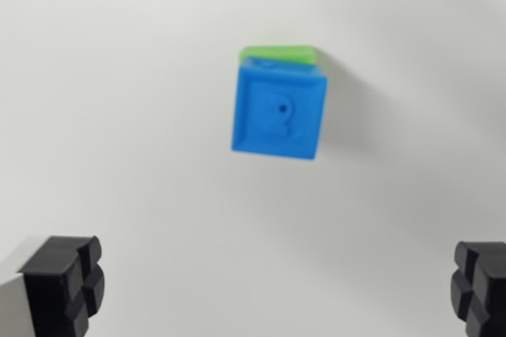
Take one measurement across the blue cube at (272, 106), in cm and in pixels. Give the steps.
Physical span ≈ 5.2 cm
Edges: (236, 102), (322, 112)
Apparent span = sqrt((322 - 236)^2 + (112 - 102)^2) = 87 px
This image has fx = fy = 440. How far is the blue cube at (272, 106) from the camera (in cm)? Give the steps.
Distance from the camera = focal length * physical span / apparent span = 440 * 5.2 / 87 = 26.3 cm
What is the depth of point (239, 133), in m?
0.271
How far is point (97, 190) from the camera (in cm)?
39.2
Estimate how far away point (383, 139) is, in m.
0.381
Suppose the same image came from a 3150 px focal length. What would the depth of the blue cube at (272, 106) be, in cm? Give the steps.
Distance from the camera = focal length * physical span / apparent span = 3150 * 5.2 / 87 = 188.3 cm
